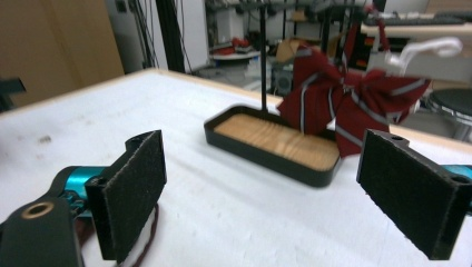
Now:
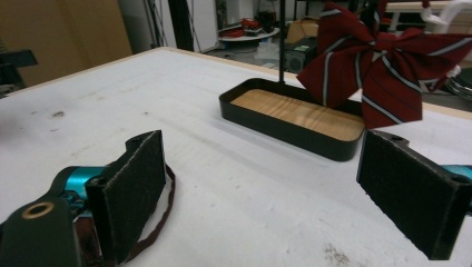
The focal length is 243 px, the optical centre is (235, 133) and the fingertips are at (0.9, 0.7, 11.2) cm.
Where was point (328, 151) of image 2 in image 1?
[307, 178]
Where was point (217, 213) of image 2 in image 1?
[198, 241]
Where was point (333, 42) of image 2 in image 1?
[307, 77]
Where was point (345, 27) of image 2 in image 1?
[316, 67]
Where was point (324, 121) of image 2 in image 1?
[303, 148]
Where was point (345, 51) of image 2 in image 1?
[318, 86]
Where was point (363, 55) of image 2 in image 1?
[334, 90]
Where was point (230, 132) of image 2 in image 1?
[214, 159]
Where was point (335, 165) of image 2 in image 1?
[312, 192]
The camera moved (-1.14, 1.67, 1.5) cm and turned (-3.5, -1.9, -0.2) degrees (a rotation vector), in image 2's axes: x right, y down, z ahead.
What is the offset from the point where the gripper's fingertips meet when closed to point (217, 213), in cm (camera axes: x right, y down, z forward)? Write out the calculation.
Match in image 1: (198, 241)
Lens distortion: small, but the parallax is too slight for a reliable depth
Depth by eye ≈ 22.7 cm
Right of the camera = (x − centre x) × depth ÷ focal length = (217 − 235) × 22.7 ÷ 243 = -1.7 cm
Down from the camera = (y − centre y) × depth ÷ focal length = (213 − 133) × 22.7 ÷ 243 = 7.5 cm
From the fingertips = (right, down, depth) − fingertips = (-1.7, 7.5, 22.7) − (0.9, 0.7, 11.2) = (-2.6, 6.8, 11.5) cm
Between the fingers? no
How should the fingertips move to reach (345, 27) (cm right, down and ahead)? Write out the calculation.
Match in image 1: (316, 67)
Lens distortion: small
Corrected for the turn = (316, 67) rotated by (3.5, 1.9, 0.2) degrees = (327, 50)
Disparity in y = 50 − 27 = 23 px
Pixels from centre = 50 − 133 = -83 px
Depth = (focal length × move down − pixels from centre × move ahead) ÷ disparity = (243 × 1.67 − (-83) × 1.5) ÷ 23 = (405.81 − (-124.5)) ÷ 23 = 530.31 ÷ 23 = 23.1 cm
Right of the camera = (x − centre x) × depth ÷ focal length = (345 − 235) × 23.1 ÷ 243 = 10.5 cm
Down from the camera = (y − centre y) × depth ÷ focal length = (27 − 133) × 23.1 ÷ 243 = -10.1 cm
From the fingertips = (right, down, depth) − fingertips = (10.5, -10.1, 23.1) − (0.9, 0.7, 11.2) = (9.6, -10.8, 11.9) cm
Between the fingers? no
